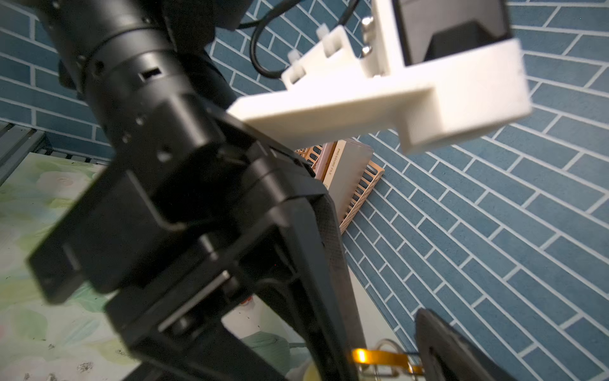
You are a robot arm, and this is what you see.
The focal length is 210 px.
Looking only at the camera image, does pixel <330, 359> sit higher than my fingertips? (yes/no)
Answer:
no
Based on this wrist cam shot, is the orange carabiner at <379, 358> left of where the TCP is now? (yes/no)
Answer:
no
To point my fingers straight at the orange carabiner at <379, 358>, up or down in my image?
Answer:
down
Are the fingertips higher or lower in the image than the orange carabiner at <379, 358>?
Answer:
higher
